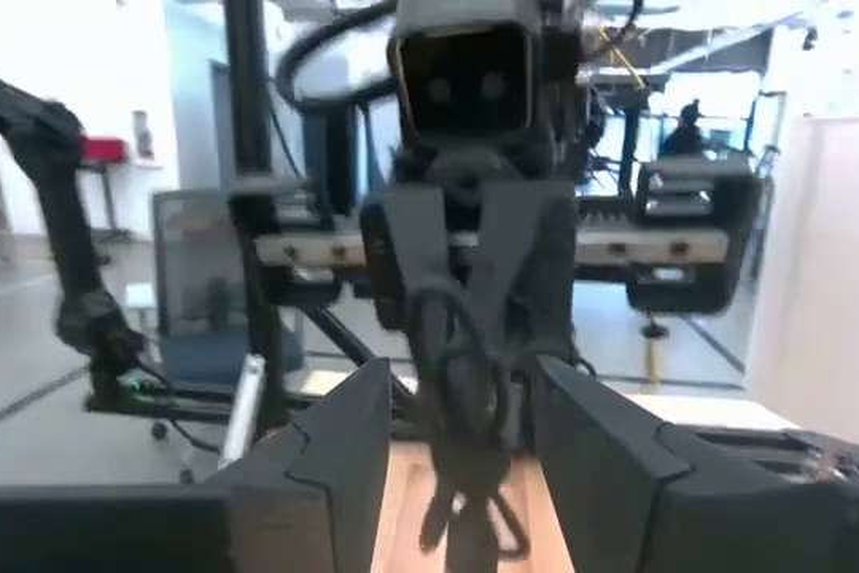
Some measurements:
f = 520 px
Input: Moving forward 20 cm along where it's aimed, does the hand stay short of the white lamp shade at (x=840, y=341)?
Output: yep
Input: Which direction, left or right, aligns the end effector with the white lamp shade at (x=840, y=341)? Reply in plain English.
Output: Measured against the claw, the white lamp shade at (x=840, y=341) lies right.
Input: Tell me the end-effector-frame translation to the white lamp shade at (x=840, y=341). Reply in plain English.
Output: Measured from the fingertips in the end effector's frame, the white lamp shade at (x=840, y=341) lies 31.1 cm to the right, 11.8 cm down and 25.5 cm forward.
